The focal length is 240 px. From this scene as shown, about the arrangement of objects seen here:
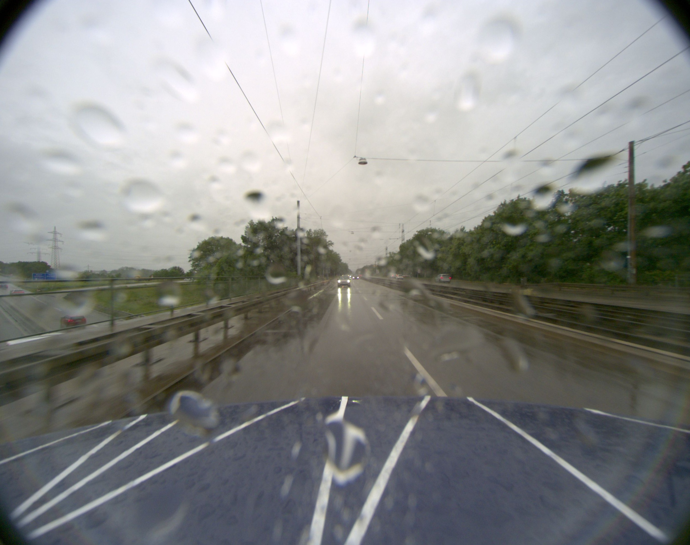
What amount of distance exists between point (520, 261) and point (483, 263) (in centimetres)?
1154

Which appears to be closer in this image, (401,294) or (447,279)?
(401,294)

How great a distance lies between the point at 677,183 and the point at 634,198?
9.05 ft

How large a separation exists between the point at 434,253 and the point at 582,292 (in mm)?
51030

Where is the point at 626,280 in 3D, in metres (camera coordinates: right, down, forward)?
(23.01, 0.45, 19.90)

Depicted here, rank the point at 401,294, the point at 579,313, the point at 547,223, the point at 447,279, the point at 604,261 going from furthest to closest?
1. the point at 447,279
2. the point at 547,223
3. the point at 604,261
4. the point at 401,294
5. the point at 579,313

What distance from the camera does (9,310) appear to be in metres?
4.82

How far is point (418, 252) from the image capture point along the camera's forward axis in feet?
248

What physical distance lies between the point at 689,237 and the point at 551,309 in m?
19.2

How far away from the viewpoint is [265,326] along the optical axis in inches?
295

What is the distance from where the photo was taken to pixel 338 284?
32326mm

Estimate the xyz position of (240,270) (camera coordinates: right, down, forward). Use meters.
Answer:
(-13.76, -0.65, 31.54)

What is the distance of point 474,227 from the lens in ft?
190

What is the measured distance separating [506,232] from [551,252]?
413 inches

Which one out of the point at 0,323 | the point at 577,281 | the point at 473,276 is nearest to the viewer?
the point at 0,323

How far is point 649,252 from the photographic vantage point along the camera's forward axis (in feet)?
66.8

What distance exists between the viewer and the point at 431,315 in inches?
345

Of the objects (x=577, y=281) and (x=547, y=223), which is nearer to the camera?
(x=577, y=281)

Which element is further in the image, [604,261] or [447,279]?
[447,279]

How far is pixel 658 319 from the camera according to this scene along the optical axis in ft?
22.1

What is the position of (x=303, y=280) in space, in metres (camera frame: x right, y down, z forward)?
(-6.76, 0.87, 38.50)

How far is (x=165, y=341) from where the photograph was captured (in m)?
4.02

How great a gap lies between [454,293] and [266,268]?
81.7ft
